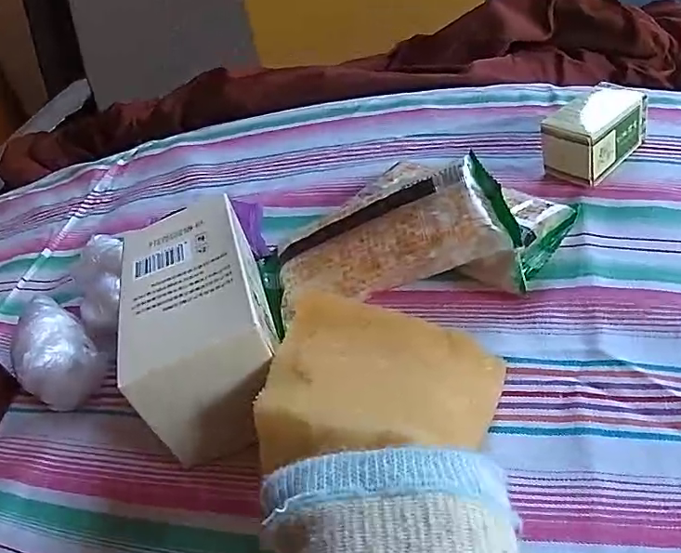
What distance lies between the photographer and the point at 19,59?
4.421 feet

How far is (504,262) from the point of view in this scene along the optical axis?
0.740 ft

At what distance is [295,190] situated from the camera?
0.332 meters

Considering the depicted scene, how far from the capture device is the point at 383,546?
9.6 centimetres

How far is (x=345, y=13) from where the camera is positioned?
0.870 m

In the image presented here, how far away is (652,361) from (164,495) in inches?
7.41

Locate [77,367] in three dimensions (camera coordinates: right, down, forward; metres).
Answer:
(-0.117, 0.034, 0.233)

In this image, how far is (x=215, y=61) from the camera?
973 mm

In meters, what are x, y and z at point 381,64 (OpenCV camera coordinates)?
(0.037, -0.226, 0.572)

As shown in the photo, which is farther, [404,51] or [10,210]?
[404,51]

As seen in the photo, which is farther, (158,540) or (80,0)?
(80,0)

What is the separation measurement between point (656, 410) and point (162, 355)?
0.165 meters

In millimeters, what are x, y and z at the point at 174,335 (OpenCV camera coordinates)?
(-54, 17, 181)

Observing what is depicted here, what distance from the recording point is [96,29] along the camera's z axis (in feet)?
3.256

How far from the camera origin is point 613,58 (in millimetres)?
494

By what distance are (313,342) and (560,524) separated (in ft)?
0.312

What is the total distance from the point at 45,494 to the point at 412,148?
0.271 m

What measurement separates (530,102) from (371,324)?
248 mm

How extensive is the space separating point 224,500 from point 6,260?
34.0 centimetres

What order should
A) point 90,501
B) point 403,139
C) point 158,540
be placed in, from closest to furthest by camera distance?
point 158,540, point 90,501, point 403,139

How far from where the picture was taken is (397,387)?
0.164 m

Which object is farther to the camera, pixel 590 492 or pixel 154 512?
pixel 154 512

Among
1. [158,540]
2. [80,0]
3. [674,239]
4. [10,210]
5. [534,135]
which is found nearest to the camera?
[158,540]
